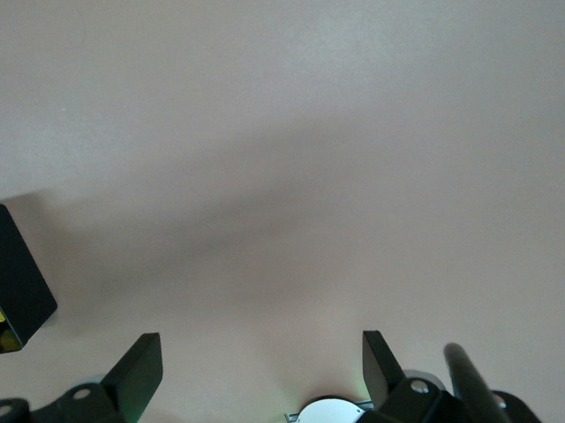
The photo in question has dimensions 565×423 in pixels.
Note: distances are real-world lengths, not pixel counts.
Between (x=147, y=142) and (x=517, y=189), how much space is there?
0.578 meters

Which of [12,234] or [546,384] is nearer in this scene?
[12,234]

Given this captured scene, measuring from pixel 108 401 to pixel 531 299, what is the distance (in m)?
0.690

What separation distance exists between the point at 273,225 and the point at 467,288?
1.159ft

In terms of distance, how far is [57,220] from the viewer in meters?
0.590

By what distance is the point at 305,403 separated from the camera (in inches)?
27.69

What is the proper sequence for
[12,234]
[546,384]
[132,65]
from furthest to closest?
[546,384], [12,234], [132,65]

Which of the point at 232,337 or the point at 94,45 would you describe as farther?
the point at 232,337

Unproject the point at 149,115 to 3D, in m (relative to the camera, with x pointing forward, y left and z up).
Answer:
(0.518, 0.206, 0.148)

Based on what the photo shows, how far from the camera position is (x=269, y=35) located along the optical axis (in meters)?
0.470

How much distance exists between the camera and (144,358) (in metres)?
0.131

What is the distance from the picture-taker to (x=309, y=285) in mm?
604

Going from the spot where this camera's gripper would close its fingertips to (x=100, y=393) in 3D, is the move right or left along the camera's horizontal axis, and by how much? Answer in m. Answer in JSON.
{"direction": "left", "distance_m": 0.046}

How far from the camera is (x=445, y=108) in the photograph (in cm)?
48.9

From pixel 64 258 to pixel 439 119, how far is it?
2.217ft

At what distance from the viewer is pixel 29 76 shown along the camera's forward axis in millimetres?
509

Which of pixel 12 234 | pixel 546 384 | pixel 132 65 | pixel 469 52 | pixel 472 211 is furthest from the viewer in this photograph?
pixel 546 384

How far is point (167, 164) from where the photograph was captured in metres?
0.543

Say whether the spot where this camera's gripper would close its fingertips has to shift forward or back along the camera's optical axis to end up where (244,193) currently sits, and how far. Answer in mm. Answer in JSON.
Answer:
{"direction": "forward", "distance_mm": 388}

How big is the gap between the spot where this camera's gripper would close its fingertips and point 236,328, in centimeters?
51.4

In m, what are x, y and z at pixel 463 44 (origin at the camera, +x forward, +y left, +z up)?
(0.459, -0.243, 0.229)

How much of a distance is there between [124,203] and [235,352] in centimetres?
35.2

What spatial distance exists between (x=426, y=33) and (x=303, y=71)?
0.173m

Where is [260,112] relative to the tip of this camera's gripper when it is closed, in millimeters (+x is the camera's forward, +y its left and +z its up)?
(342, 25, 209)

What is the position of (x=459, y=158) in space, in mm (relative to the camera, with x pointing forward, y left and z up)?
(512, -263, 83)

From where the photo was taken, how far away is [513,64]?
46.3 cm

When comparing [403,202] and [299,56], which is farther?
[403,202]
